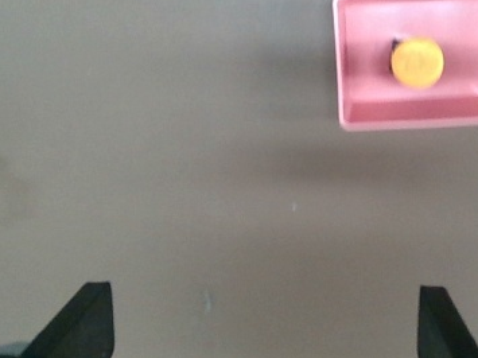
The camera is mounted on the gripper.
(1) If I want the fingers aimed exactly at the yellow button at 416,57, how do I shift them without going forward? Answer in a sentence.
Solution: Move 98 mm to the right and 72 mm up to align with the yellow button at 416,57.
(2) What is the forward (approach-axis) distance from the jaw tips to the pink box at 473,19? Tell me briefly.
Solution: The pink box at 473,19: 315 mm.
(3) how much do we shift the wrist sideways to center the fingers on the pink box at 473,19
Tell me briefly.
Solution: Just about 164 mm to the right.
(4) Along the gripper's forward direction, how far do the fingertips have left to the yellow button at 416,57? Answer in a sentence.
Solution: It's 242 mm.
